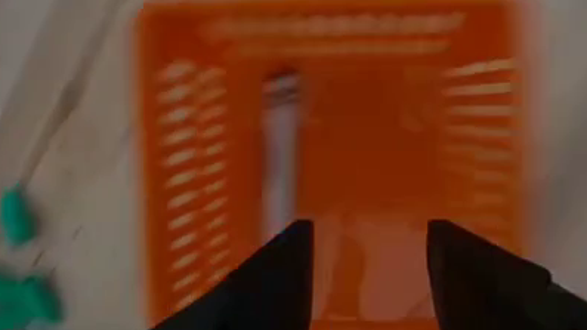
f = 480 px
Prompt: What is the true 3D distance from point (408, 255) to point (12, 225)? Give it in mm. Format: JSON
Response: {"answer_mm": 164}

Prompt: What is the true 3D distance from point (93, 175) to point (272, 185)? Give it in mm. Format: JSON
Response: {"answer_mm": 77}

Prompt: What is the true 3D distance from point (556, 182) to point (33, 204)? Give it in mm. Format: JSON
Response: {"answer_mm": 217}

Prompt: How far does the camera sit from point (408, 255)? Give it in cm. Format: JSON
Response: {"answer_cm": 19.2}

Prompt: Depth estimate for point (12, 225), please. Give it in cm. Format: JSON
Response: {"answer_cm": 20.9}

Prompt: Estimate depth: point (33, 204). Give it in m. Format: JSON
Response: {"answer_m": 0.212}

